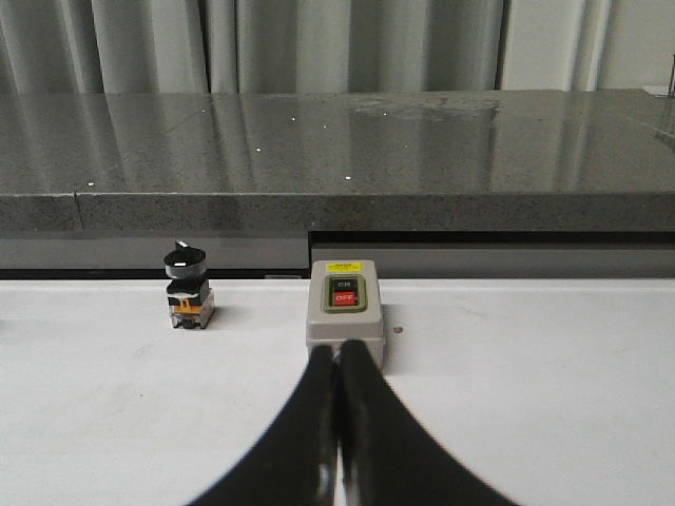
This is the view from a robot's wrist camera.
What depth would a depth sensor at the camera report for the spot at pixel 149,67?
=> About 110.9 centimetres.
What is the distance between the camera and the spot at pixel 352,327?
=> About 37.7 centimetres.
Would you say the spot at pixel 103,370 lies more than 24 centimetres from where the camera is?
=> Yep.
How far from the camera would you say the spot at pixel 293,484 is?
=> About 6.4 centimetres.
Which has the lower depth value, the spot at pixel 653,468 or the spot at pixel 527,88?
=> The spot at pixel 653,468.
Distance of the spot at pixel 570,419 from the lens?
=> About 35.3 centimetres.
